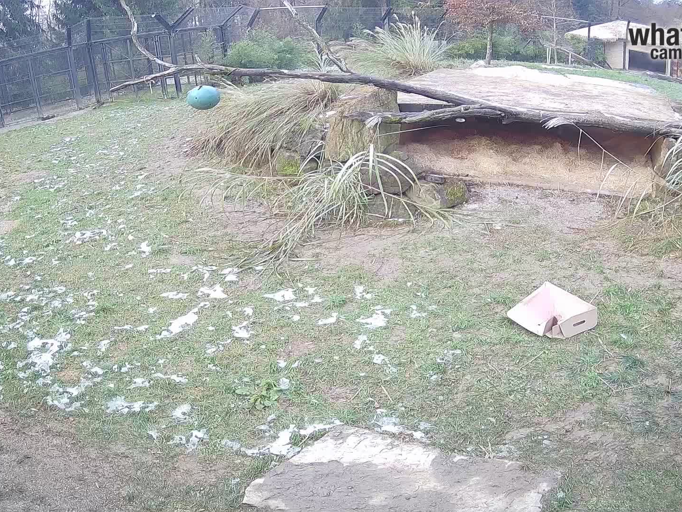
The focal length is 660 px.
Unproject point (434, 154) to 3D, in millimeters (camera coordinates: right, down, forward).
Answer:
(858, -938, 6164)

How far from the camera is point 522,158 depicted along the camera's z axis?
6029 millimetres

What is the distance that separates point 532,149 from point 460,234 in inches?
60.1

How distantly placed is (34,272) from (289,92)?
10.7 ft

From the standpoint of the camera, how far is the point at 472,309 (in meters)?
4.09

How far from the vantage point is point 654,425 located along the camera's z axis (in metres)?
3.07

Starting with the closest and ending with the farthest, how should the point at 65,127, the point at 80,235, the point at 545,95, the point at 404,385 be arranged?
the point at 404,385
the point at 80,235
the point at 545,95
the point at 65,127

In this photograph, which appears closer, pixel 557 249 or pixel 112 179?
pixel 557 249

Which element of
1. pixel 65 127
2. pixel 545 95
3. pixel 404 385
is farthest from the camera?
pixel 65 127

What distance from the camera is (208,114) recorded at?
26.7 feet

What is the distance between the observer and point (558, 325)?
3756mm

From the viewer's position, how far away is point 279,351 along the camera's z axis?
148 inches

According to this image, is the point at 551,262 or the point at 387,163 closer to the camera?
the point at 551,262

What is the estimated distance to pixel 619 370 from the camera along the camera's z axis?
348 cm

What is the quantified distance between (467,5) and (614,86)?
8199 mm

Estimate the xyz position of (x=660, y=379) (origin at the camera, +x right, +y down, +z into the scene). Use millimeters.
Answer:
(1598, 619, 3407)

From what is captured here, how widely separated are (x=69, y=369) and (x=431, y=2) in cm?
1716

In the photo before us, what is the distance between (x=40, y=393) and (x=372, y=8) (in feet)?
48.8

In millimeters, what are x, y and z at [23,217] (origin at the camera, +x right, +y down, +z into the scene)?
(-3006, -366, 6049)

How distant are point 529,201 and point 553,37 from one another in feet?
47.8

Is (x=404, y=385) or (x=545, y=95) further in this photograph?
(x=545, y=95)

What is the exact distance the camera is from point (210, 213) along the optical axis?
18.9 feet

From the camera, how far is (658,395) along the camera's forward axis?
328cm
